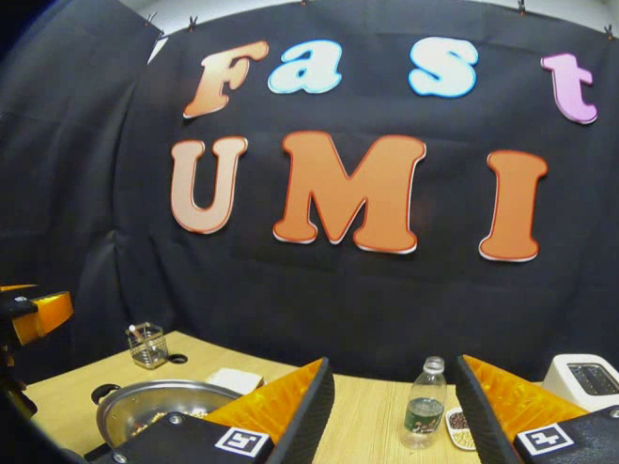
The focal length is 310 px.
Please report the distance between the lens and pixel (309, 85).
[1] 0.724 m
[2] 0.081 m
[3] 0.348 m
[4] 0.167 m
Answer: [1]
Find the distance between pixel (494, 283) and the camera.
[1] 1.136 m
[2] 2.133 m
[3] 0.322 m
[4] 0.605 m
Answer: [4]
What is the distance between pixel (481, 236) and pixel (494, 283), measured point to point?
[1] 0.136 m
[2] 0.078 m
[3] 0.412 m
[4] 0.237 m
Answer: [1]
How much distance separates the camera from pixel (344, 130)?
[1] 0.710 m
[2] 0.338 m
Answer: [1]
Checking: how far is pixel (398, 338) from my camera right now?
[1] 0.461 m
[2] 0.684 m
Answer: [2]
Check whether pixel (481, 236) lies at a greater depth than pixel (264, 117).
[1] Yes
[2] No
Answer: [2]
